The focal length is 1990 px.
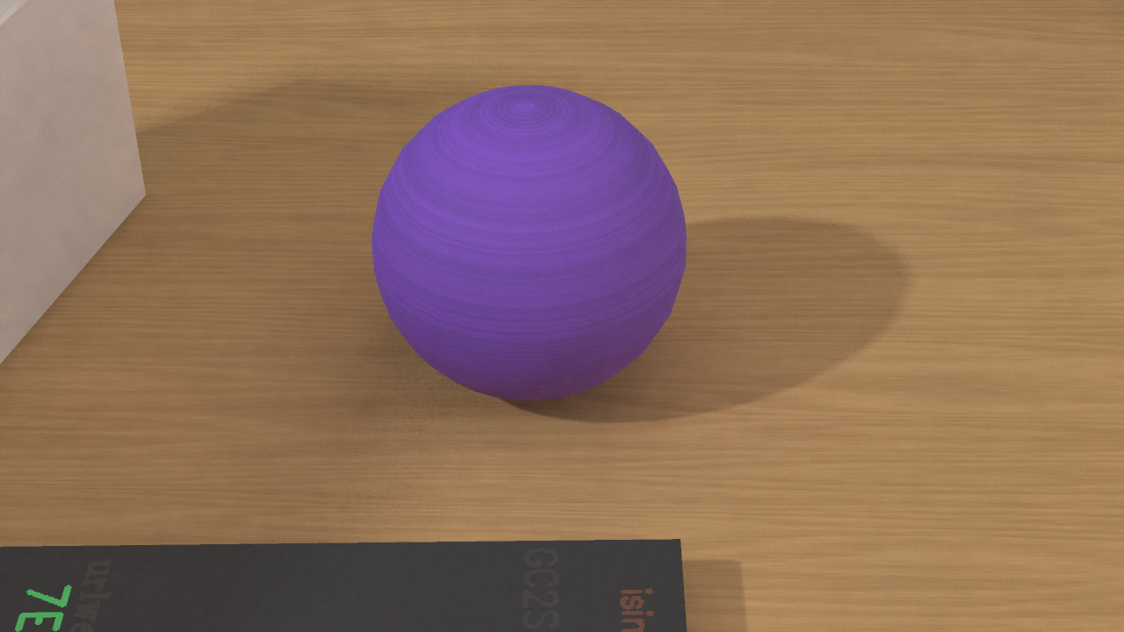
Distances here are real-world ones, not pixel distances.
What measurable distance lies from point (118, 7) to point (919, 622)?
12.86 inches

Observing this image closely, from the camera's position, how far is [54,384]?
1.442 ft

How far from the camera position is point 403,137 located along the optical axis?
0.52 metres

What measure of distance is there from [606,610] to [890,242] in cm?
15.4

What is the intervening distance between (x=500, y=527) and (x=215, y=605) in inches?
2.44

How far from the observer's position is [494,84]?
0.55m

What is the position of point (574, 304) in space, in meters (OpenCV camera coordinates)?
(0.003, -0.002, 0.393)

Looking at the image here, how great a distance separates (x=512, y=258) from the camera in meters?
0.39

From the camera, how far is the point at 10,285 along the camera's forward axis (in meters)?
0.44

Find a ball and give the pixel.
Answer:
[529, 242]

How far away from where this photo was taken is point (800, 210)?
492 millimetres

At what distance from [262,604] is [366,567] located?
21 millimetres

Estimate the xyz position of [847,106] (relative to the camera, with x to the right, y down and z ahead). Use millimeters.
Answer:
(77, -56, 533)

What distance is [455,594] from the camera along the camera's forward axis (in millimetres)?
368

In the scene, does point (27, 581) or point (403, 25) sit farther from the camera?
point (403, 25)

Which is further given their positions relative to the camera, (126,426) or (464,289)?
(126,426)

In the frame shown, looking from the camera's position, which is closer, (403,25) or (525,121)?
(525,121)

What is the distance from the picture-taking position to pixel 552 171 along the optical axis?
392mm
